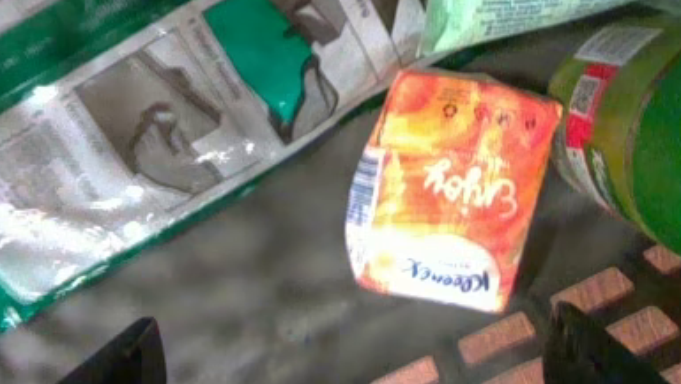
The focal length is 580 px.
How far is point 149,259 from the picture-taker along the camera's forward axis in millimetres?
215

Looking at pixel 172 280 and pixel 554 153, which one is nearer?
pixel 554 153

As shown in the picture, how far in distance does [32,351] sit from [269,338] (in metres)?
0.091

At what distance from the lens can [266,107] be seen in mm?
183

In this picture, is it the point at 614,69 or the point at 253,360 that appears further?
the point at 253,360

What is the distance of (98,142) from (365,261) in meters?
0.095

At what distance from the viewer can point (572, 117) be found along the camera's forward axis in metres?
0.174

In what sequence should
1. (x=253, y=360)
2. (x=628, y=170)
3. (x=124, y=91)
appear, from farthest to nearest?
(x=253, y=360) > (x=124, y=91) > (x=628, y=170)

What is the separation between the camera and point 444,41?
164mm

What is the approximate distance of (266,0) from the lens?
17.1 cm

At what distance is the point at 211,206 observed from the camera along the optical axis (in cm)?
20.0

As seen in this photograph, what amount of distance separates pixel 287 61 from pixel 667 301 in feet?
0.460

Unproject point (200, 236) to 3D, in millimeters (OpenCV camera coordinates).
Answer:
(-51, 16, 213)

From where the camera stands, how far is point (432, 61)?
19.1 cm

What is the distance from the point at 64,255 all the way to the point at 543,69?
17.7cm

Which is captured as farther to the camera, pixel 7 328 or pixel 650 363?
pixel 7 328

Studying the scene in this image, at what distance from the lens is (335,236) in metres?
0.214

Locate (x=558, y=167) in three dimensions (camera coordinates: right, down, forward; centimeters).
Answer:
(7.6, -0.9, 19.9)

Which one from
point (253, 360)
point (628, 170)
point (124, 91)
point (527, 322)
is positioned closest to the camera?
point (628, 170)

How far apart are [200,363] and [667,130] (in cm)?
18.1

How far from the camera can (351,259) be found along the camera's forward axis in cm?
21.7

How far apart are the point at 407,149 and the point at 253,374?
111 millimetres

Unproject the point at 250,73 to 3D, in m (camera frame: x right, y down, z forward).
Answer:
(-0.028, -0.037, 0.178)
